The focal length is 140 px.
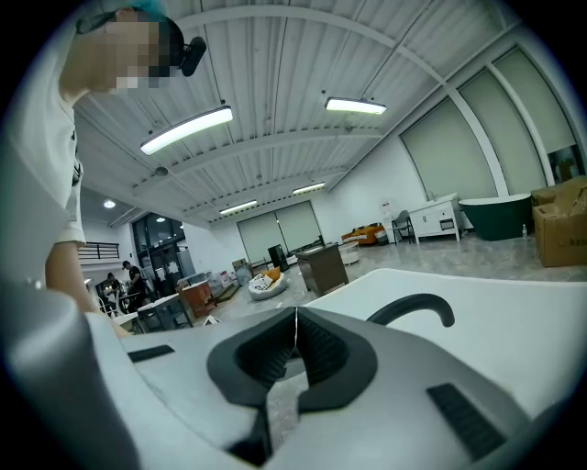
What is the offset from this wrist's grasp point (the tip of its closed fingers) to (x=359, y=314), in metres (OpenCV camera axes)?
(0.428, 0.447, 0.696)

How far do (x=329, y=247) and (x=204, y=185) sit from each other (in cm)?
307.7

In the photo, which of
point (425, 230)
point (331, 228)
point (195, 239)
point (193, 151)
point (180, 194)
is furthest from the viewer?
point (331, 228)

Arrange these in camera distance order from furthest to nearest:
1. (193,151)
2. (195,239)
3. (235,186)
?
(195,239) → (235,186) → (193,151)

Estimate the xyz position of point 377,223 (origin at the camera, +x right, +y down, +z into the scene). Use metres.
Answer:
(2.655, -0.494, 4.142)

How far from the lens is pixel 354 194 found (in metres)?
4.708

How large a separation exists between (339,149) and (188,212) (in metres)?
4.638

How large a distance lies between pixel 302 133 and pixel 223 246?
4.438 meters

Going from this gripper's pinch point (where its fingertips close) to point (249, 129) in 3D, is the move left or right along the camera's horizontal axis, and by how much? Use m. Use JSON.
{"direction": "left", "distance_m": 0.741}

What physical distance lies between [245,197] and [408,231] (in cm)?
441.2

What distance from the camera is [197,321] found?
2.397 meters

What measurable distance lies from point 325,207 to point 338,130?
12.992ft

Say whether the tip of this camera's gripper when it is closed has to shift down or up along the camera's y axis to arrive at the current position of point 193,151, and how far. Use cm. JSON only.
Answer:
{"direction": "up", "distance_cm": 148.8}

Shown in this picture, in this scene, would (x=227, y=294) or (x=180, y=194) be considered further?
(x=227, y=294)

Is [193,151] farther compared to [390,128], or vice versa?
[390,128]

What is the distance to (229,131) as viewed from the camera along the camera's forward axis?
1723 millimetres

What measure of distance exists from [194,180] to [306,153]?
2644 millimetres

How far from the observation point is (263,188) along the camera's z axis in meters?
3.933

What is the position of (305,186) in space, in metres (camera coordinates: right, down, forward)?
(0.323, -1.720, 4.429)

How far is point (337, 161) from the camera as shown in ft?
13.056

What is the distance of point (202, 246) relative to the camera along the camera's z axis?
181.36 inches

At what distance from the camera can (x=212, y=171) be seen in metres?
2.447

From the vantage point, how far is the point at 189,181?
2366 millimetres

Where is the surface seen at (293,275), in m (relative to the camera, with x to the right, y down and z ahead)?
(-0.064, 1.088, 3.964)

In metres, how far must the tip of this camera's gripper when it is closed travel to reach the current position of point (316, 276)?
1.730

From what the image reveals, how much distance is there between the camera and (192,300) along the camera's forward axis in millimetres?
2618
